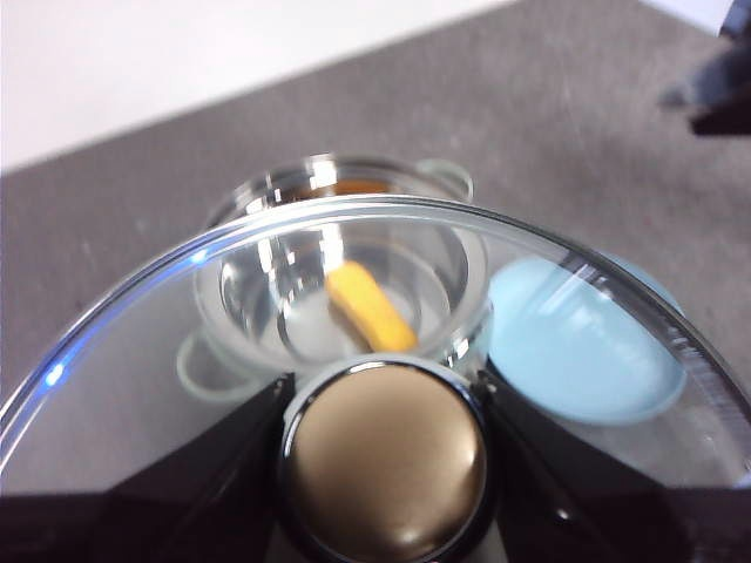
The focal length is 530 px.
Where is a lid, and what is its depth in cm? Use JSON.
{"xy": [134, 413], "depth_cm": 45.7}
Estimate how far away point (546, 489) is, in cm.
8.6
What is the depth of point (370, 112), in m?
0.76
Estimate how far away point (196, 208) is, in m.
0.65
